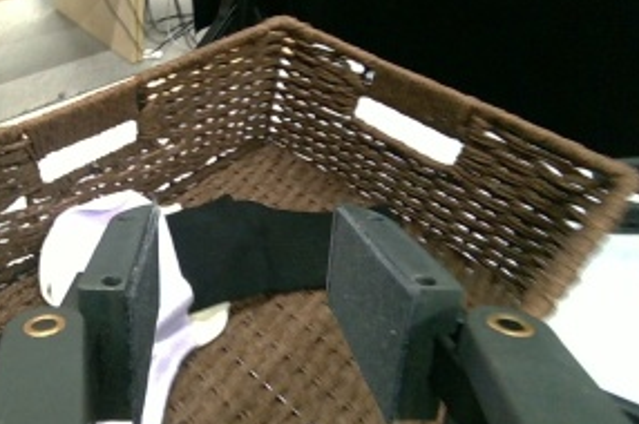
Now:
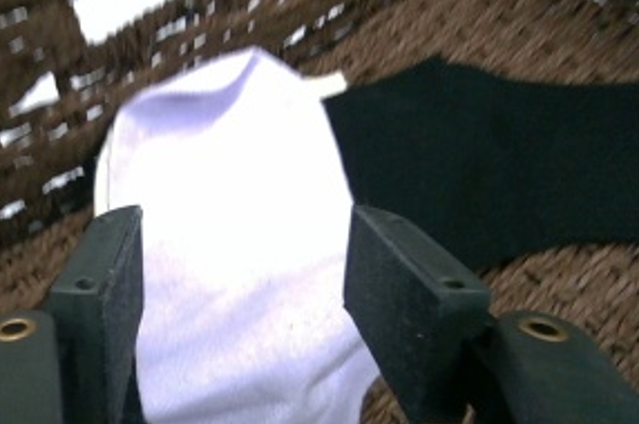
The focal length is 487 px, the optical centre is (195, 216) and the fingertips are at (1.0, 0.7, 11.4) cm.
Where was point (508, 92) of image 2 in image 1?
[268, 213]
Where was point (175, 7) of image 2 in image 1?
[89, 168]
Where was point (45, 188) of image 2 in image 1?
[10, 264]
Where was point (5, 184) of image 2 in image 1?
out of view
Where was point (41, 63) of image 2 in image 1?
[20, 190]
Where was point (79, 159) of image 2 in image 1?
[32, 242]
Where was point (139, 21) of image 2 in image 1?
[70, 173]
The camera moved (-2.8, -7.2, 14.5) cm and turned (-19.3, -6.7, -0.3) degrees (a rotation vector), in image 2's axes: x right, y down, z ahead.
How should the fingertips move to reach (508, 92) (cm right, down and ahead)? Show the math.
Match in image 1: (268, 213)
Lens distortion: small
Without the rotation = (268, 213) rotated by (19.3, 6.7, 0.3) degrees = (335, 40)
Parallax in x = 335 - 508 = -173 px
Pixels from centre = 335 - 195 = 140 px
Depth = (focal length × move right - pixels from centre × move ahead) / parallax = (487 × (-2.8) - 140 × 14.5) / (-173) = (-1363.6 - 2030) / (-173) = -3393.6 / (-173) = 19.6 cm
Right of the camera ≈ 12.8 cm
Down from the camera ≈ -5.1 cm
From the fingertips = (right, down, depth) - fingertips = (12.8, -5.1, 19.6) - (1.0, 0.7, 11.4) = (11.8, -5.8, 8.2) cm
Between the fingers? no
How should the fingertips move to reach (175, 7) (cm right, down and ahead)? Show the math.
Match in image 1: (89, 168)
Lens distortion: small
Without the rotation = (89, 168) rotated by (19.3, 6.7, 0.3) degrees = (141, -8)
Parallax in x = 141 - 175 = -34 px
Pixels from centre = 141 - 195 = -54 px
Depth = (focal length × move right - pixels from centre × move ahead) / parallax = (487 × (-2.8) - (-54) × 14.5) / (-34) = (-1363.6 - (-783)) / (-34) = -580.6 / (-34) = 17.1 cm
Right of the camera = (x - centre x) × depth / focal length = (175 - 195) × 17.1 / 487 = -0.7 cm
Down from the camera = (y - centre y) × depth / focal length = (7 - 216) × 17.1 / 487 = -7.3 cm
From the fingertips = (right, down, depth) - fingertips = (-0.7, -7.3, 17.1) - (1.0, 0.7, 11.4) = (-1.7, -8.0, 5.7) cm
Between the fingers? no
